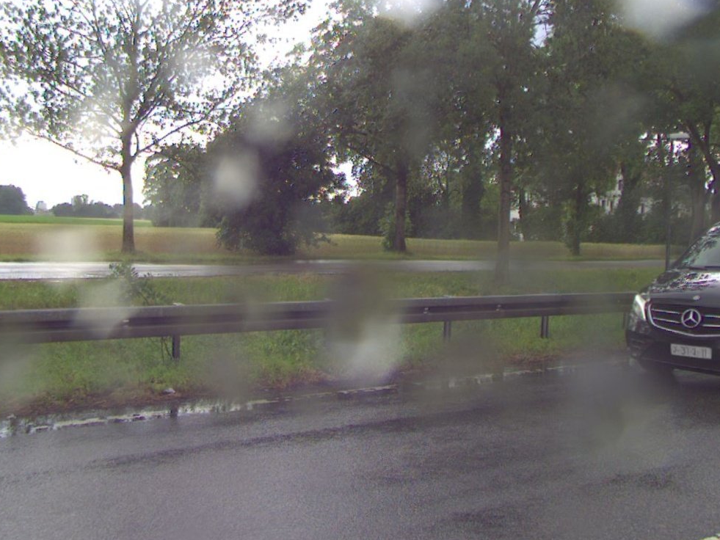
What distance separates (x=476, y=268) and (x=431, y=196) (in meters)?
55.2

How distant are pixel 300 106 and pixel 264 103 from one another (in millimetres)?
1533

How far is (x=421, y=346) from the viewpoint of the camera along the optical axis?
373 inches

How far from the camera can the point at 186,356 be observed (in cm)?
782

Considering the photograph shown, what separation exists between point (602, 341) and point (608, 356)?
35.5 inches

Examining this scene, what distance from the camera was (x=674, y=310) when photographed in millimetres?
9010

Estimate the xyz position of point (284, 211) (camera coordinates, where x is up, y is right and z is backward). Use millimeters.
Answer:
(2378, -3272, -30572)

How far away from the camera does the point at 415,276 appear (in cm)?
2121

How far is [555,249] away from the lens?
45.6 metres

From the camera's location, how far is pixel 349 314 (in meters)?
8.53

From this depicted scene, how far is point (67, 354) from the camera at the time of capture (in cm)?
768

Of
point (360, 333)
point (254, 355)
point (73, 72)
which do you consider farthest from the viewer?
point (73, 72)

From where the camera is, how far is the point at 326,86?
31.1 metres

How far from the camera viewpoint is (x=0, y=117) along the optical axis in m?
22.1

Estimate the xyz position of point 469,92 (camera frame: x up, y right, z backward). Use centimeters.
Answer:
(444, 276, -1916)

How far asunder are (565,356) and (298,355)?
3753 millimetres

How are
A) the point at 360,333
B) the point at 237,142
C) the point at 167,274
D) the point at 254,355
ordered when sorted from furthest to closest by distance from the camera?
the point at 237,142 → the point at 167,274 → the point at 360,333 → the point at 254,355

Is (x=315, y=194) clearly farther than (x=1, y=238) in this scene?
Yes

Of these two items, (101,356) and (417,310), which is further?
(417,310)

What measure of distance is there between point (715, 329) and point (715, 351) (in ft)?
0.78

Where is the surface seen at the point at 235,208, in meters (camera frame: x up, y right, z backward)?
(2.46, -5.16, -29.20)

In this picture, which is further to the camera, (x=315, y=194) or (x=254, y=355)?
(x=315, y=194)

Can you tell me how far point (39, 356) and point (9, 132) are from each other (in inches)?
629
